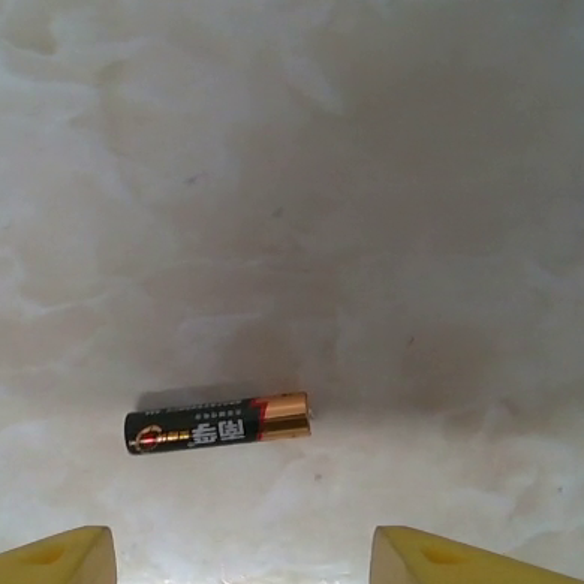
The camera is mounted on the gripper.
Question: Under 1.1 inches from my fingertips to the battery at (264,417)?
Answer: No

